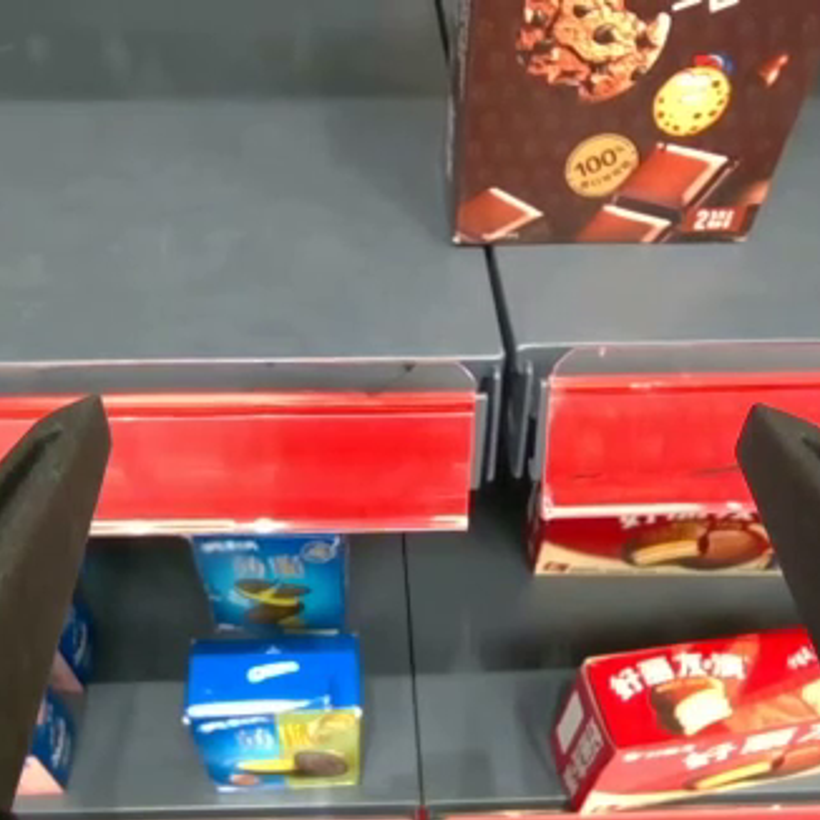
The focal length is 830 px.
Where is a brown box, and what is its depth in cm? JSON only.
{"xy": [630, 99], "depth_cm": 21.2}
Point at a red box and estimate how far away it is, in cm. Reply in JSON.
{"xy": [695, 718], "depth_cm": 48.0}
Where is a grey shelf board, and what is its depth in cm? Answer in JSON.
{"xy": [54, 192], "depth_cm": 26.6}
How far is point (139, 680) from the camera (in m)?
0.577
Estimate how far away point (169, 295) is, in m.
0.235
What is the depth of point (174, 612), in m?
0.607
